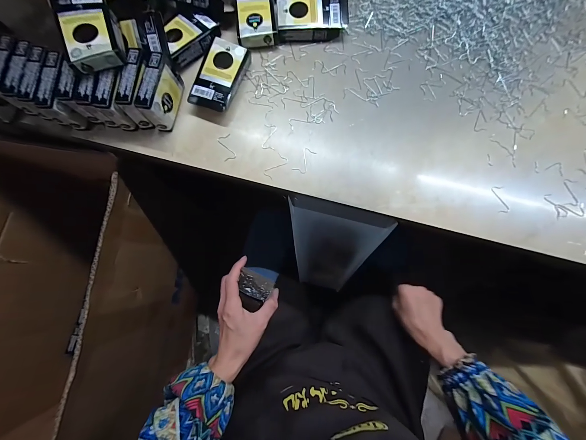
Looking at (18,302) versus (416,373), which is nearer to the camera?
(416,373)

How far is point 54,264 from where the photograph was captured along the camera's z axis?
66.8 cm

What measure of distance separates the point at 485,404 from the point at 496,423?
0.77 inches

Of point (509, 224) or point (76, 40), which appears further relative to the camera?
point (509, 224)

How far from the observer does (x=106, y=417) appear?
414 millimetres

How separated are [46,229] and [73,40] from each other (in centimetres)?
58.0

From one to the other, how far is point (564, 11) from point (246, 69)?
47.7 cm

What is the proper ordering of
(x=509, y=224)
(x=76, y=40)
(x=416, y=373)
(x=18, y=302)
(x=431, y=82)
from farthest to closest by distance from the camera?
1. (x=18, y=302)
2. (x=416, y=373)
3. (x=431, y=82)
4. (x=509, y=224)
5. (x=76, y=40)

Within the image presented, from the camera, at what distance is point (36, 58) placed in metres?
0.296

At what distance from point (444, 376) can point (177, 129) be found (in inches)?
20.26

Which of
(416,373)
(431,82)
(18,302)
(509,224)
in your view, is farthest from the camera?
(18,302)

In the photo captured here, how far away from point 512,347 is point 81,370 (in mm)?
922

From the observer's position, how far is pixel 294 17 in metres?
0.345

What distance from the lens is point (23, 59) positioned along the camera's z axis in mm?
295

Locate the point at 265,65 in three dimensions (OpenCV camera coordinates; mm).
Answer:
(-39, -220, 357)

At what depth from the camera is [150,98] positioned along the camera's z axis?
0.946 ft

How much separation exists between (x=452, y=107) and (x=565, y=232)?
0.214 meters

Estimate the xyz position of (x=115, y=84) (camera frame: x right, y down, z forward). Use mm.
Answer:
(-206, -157, 292)

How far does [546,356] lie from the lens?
23.74 inches

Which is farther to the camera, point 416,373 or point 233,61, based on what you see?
point 416,373

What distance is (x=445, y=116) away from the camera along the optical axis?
34.6 cm

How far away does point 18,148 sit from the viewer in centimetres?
49.5

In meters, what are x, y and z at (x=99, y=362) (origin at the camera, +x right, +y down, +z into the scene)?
(-0.294, 0.216, 0.380)
